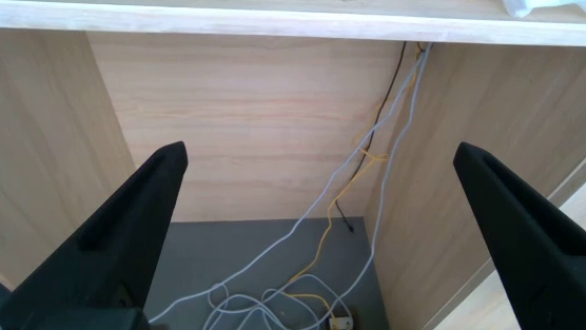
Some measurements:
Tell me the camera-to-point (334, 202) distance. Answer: That's 1.14 m.
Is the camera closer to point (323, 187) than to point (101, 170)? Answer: no
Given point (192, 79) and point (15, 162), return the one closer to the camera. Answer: Point (15, 162) is closer to the camera.
